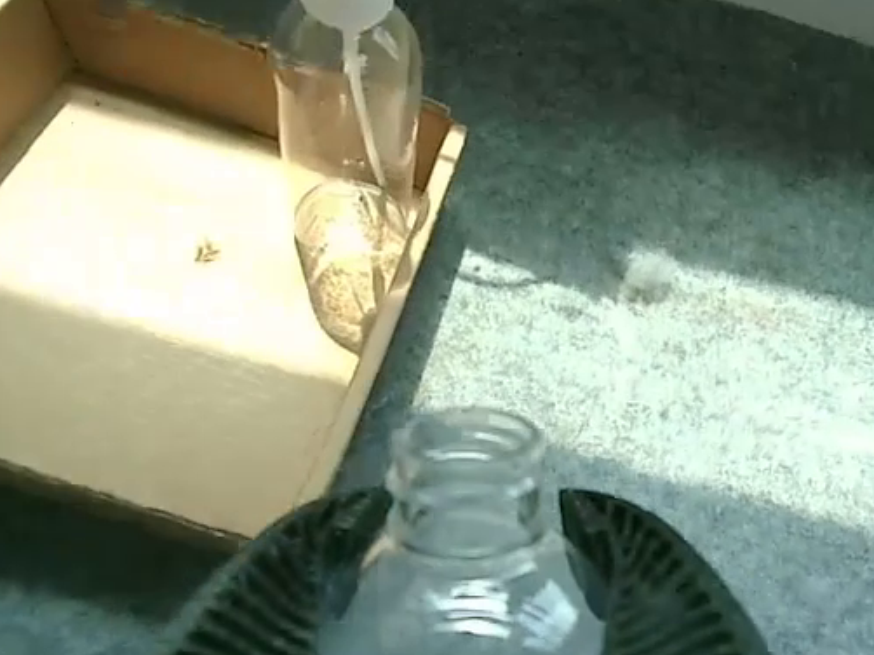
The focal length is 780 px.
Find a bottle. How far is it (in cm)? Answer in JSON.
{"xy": [347, 70], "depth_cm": 20.3}
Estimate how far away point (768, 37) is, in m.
0.380
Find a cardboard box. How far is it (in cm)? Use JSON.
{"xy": [131, 370], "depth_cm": 24.3}
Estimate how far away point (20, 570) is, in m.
0.213
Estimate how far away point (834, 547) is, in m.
0.267
